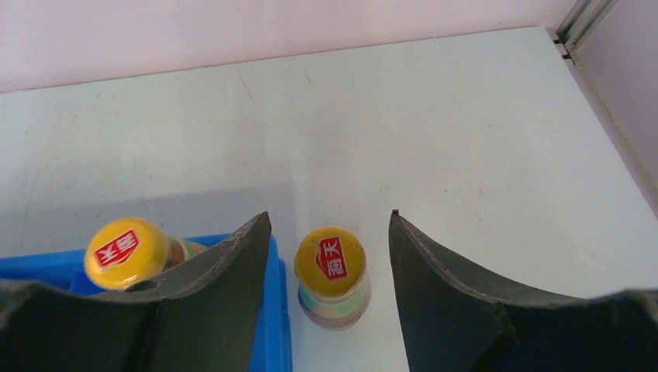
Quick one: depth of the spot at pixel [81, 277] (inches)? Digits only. 11.0
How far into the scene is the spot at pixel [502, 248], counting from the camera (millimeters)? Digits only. 338
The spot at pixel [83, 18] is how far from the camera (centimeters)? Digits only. 37.0
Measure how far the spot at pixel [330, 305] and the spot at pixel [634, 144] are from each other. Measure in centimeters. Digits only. 45.9
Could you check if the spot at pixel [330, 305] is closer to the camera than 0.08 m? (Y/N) N
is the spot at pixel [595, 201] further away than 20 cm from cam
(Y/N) Y
